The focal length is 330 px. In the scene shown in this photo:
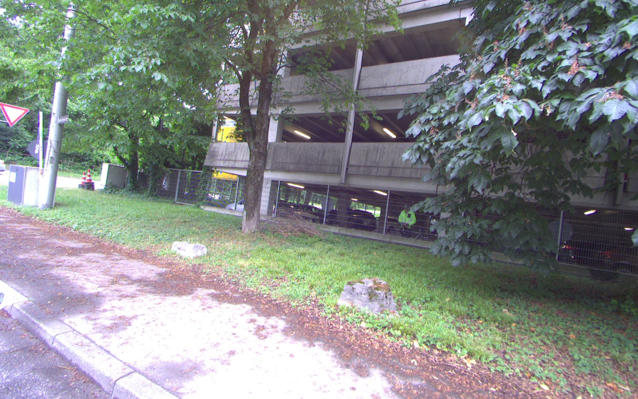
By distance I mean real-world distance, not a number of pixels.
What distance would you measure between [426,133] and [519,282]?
11.8 ft

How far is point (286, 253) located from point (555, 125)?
5.24 meters

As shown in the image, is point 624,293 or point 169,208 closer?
point 624,293

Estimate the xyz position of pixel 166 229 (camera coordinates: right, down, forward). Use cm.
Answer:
(-416, 55, 886)

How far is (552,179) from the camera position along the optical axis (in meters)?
4.93

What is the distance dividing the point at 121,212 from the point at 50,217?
2.26 meters

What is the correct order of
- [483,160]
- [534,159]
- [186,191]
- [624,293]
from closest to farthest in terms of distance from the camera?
[483,160] < [534,159] < [624,293] < [186,191]

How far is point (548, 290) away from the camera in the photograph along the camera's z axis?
19.0 ft

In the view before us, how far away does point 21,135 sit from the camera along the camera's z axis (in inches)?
1257

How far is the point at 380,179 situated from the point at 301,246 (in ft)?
16.6

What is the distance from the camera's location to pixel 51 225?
27.0 feet

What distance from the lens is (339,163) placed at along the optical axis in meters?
12.7

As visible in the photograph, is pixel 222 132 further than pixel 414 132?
Yes

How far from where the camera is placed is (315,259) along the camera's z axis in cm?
677

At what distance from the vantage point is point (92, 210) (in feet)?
35.6

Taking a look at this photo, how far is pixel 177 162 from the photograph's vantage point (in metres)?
22.5

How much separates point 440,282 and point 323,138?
14.7 m

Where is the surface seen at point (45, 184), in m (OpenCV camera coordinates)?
(-8.33, -0.71, 9.95)

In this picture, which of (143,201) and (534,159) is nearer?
(534,159)

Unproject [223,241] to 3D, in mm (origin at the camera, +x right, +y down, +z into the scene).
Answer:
(-2308, 771, 7835)

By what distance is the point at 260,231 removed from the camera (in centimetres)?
882

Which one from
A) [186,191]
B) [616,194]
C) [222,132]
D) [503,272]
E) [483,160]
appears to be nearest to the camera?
[483,160]

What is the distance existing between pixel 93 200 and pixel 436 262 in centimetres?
1372
